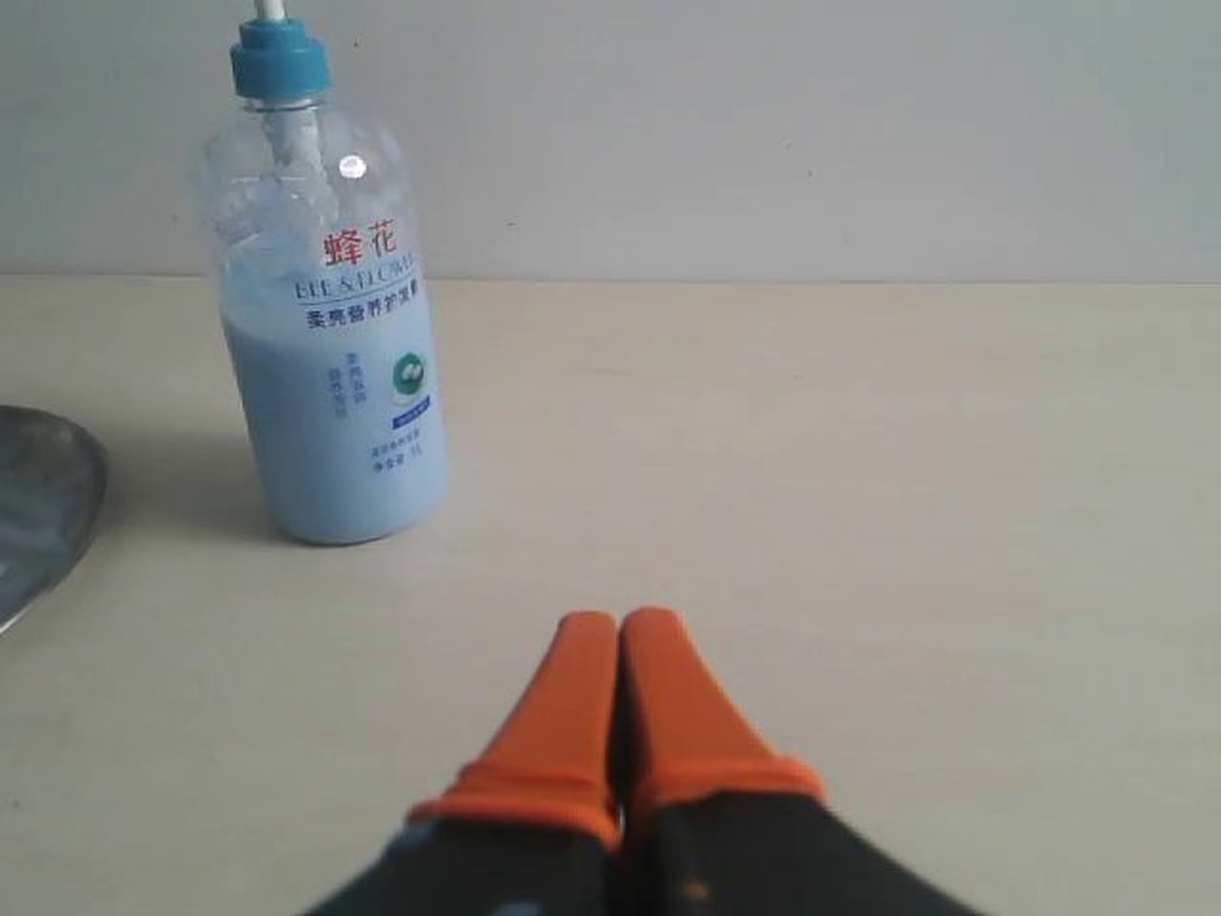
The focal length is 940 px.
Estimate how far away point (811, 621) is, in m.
0.383
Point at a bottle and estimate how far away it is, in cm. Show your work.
Position in the image: (340, 325)
Edges: (216, 288), (417, 252)
Size in the image = √((417 - 216)² + (288 - 252)²) = 204 px
Actual size ≈ 7.9 cm
Distance from the camera = focal length × actual size / size in the image = 940 × 7.9 / 204 = 36.4 cm
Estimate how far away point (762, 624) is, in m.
0.381
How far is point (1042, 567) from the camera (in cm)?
40.9
